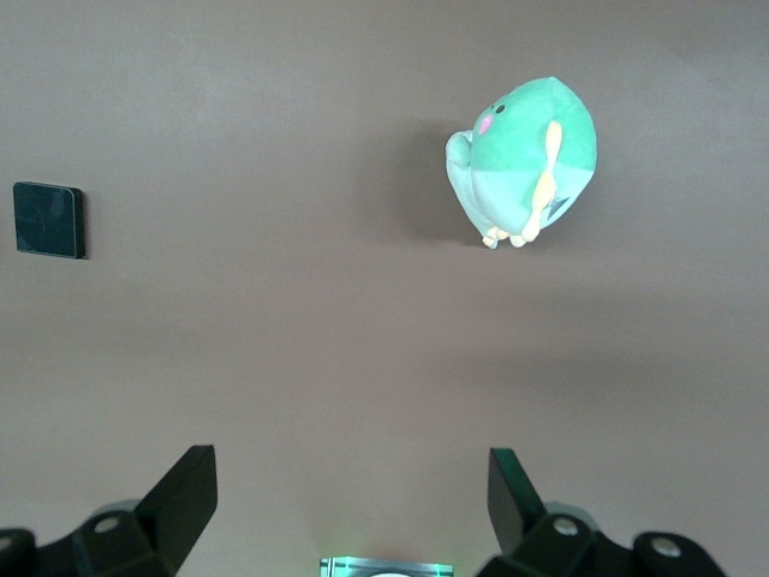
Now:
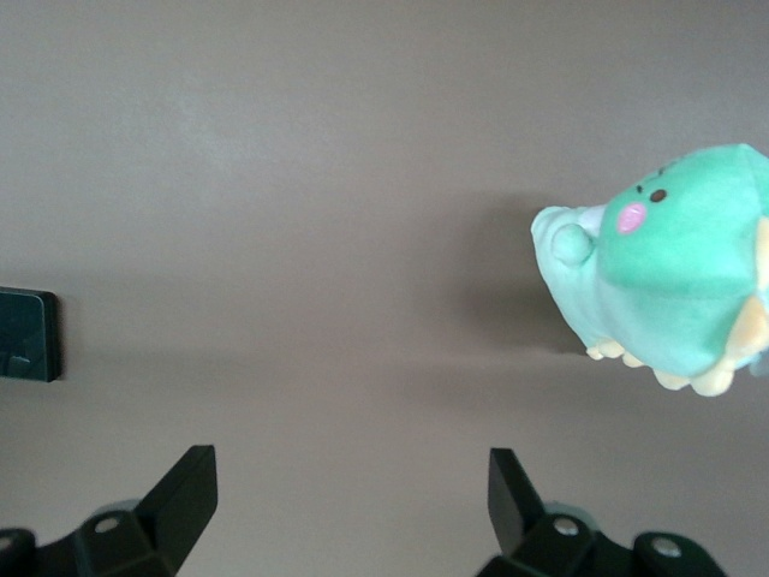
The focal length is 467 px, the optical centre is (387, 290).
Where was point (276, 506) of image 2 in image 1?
[253, 361]
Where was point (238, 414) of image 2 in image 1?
[224, 287]
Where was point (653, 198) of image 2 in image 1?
[497, 111]
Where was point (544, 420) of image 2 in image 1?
[455, 296]
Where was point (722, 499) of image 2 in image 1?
[583, 358]
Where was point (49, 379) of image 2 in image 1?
[77, 257]
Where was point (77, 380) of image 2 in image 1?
[98, 259]
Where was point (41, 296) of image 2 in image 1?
[71, 190]
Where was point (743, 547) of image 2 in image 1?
[595, 394]
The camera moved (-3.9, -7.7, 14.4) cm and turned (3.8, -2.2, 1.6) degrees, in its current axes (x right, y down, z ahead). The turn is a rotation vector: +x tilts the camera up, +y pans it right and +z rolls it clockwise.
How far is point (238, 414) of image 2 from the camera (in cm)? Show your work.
Same point in image 1: (224, 287)
Lens distortion: small
With the camera's turn undone = (224, 287) rotated by (-3.8, 2.2, -1.6) degrees = (244, 322)
Disparity in y = 322 - 414 = -92 px
Pixels from centre = 322 - 290 = 32 px
Depth = (focal length * move down - pixels from centre * move ahead) / disparity = (467 * (-7.7) - 32 * 14.4) / (-92) = (-3595.9 - 460.8) / (-92) = -4056.7 / (-92) = 44.1 cm
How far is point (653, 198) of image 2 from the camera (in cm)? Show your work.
Same point in image 1: (497, 111)
Lens distortion: small
With the camera's turn undone = (497, 111) rotated by (-3.8, 2.2, -1.6) degrees = (509, 141)
Disparity in x = 509 - 653 = -144 px
Pixels from centre = 509 - 387 = 122 px
Depth = (focal length * move right - pixels from centre * move ahead) / disparity = (467 * (-3.9) - 122 * 14.4) / (-144) = (-1821.3 - 1756.8) / (-144) = -3578.1 / (-144) = 24.8 cm
